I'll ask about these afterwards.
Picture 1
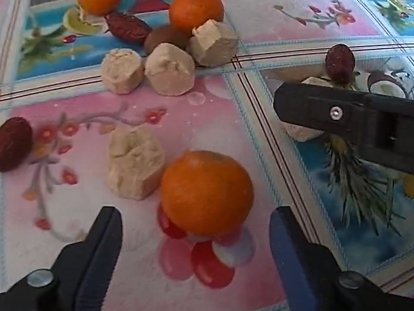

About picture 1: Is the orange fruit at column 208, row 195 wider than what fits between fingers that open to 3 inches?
Nope.
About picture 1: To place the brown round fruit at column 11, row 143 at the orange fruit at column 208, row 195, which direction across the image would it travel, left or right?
Right.
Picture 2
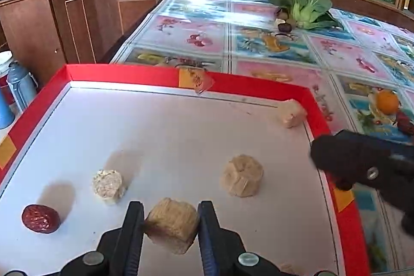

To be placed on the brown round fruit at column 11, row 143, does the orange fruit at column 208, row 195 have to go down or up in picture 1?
Up.
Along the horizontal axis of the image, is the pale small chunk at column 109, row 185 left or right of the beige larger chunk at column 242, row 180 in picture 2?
Left.
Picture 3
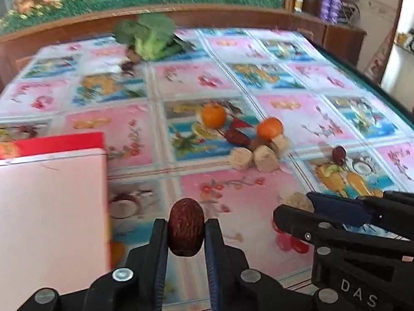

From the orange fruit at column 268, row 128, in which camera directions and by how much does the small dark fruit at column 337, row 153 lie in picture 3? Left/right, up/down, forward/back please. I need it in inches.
Right by 3.4 inches; down by 1.0 inches; back by 0.3 inches.
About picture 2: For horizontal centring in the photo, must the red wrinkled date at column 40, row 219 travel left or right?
Right.
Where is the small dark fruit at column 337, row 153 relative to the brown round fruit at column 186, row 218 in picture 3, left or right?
Right.
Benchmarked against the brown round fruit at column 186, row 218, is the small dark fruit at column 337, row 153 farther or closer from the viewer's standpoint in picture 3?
Farther.
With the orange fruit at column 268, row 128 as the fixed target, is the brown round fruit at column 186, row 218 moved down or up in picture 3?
Up.
